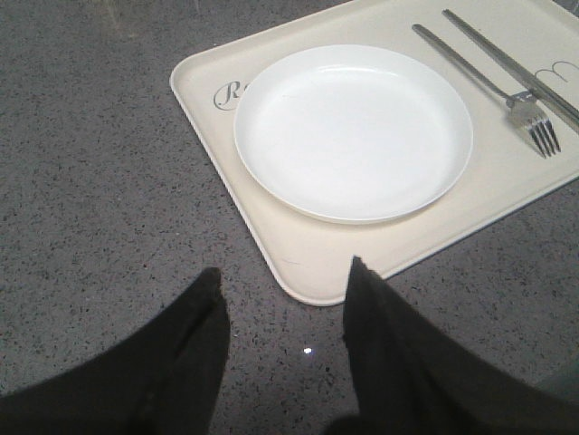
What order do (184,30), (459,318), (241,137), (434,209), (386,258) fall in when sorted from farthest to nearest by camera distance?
1. (184,30)
2. (241,137)
3. (434,209)
4. (386,258)
5. (459,318)

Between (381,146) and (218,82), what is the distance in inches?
6.29

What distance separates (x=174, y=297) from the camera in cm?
28.8

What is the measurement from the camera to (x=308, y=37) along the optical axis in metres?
0.434

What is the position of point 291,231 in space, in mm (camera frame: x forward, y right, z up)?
(313, 1, -24)

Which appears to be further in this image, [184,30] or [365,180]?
[184,30]

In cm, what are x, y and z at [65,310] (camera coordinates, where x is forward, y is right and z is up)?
(28.6, -14.4, -7.2)

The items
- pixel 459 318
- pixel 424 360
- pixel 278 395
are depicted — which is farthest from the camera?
pixel 459 318

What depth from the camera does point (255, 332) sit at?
27.4 centimetres

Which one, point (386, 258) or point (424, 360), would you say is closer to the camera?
point (424, 360)

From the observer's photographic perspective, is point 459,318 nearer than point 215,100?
Yes

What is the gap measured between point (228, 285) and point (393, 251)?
11.3cm

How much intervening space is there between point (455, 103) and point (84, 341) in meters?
0.319

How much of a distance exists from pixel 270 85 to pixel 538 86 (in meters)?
0.230

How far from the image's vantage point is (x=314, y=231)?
312 mm

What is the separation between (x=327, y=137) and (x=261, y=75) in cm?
8.0

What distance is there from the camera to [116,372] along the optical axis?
0.230ft

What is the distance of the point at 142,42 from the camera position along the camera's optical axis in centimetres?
44.2

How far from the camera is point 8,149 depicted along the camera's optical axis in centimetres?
36.5

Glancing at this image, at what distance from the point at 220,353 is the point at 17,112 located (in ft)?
1.224

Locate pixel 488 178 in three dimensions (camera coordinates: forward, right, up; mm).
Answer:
(332, 147, 14)

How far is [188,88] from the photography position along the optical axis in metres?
0.398

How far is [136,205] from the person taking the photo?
0.330m
